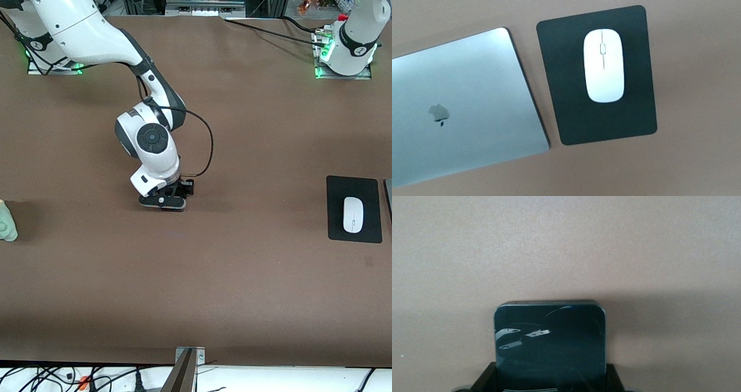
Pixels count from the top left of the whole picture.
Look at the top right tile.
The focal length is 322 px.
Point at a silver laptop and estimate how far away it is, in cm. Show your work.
Location: (441, 106)
Edges: (421, 52), (456, 172)
Apparent size = sqrt((456 - 421)**2 + (172 - 52)**2) = 125 px
Real size ~ 21.2 cm
Distance from the camera = focal length * real size / apparent size = 322 * 21.2 / 125 = 54.6 cm
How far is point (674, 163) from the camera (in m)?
0.555
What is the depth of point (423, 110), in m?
0.521
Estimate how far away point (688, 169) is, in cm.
55.8
